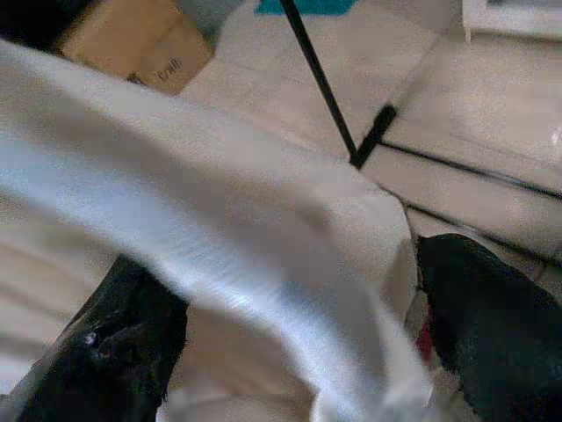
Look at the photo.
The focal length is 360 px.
The camera is separated from pixel (x=536, y=88) by 33.4 in.
Seen from the camera, pixel (x=507, y=40) lies at a depth of 36.3 in.
Depth comparison of pixel (x=463, y=247) and pixel (x=502, y=381): the farther is pixel (x=463, y=247).
In the real scene, pixel (x=502, y=381) and pixel (x=463, y=247) are separated by 1.2 in, point to point.
